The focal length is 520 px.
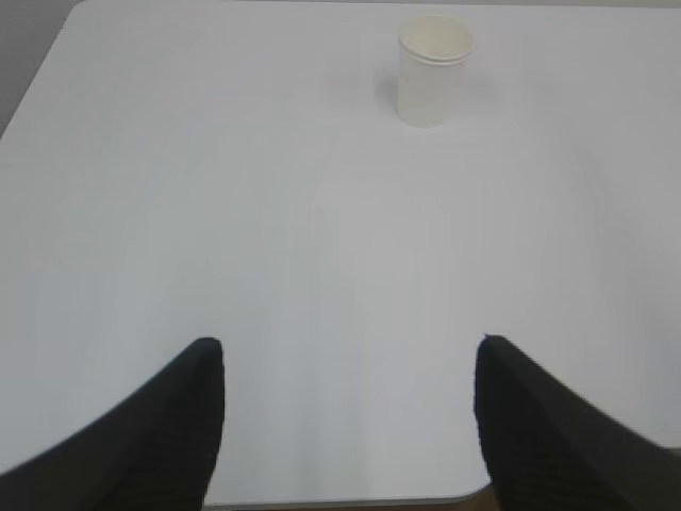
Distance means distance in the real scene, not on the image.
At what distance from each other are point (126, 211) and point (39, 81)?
223 millimetres

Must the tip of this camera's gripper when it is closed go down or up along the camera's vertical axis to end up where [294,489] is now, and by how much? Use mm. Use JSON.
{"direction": "down", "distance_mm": 121}

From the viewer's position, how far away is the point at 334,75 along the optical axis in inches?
22.98

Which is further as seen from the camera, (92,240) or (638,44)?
(638,44)

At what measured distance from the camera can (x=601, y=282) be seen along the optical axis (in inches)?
16.56

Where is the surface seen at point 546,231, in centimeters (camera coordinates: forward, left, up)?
(45.2, -17.7, 0.6)

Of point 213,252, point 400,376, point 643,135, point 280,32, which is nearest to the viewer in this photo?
point 400,376

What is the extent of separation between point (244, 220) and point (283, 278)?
0.070 meters

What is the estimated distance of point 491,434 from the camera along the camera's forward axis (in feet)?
0.357

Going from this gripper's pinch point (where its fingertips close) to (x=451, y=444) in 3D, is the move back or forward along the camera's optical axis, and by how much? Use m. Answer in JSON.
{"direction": "forward", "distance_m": 0.219}

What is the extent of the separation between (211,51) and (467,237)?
0.369m

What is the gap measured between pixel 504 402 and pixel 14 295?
0.406m

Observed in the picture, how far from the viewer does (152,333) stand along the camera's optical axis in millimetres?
382

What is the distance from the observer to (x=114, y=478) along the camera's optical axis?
0.222ft

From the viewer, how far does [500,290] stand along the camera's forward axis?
41.3cm

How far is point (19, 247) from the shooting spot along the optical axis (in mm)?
426

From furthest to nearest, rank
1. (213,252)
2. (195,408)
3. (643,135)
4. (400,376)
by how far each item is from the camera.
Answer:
(643,135) → (213,252) → (400,376) → (195,408)

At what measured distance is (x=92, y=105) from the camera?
53.7 cm

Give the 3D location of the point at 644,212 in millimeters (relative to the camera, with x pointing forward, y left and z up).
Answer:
(469, -269, 23)

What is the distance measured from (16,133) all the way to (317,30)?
34.6 cm

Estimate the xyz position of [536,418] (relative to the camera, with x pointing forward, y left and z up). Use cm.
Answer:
(8.8, -3.3, -3.0)

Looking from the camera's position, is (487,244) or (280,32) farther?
(280,32)

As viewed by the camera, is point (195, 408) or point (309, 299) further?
point (309, 299)

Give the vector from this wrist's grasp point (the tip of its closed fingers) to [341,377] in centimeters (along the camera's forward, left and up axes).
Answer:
(24.5, 0.2, -6.5)

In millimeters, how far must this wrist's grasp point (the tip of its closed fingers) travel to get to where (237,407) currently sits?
254

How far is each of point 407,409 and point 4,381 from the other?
27.2 centimetres

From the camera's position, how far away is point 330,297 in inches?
15.95
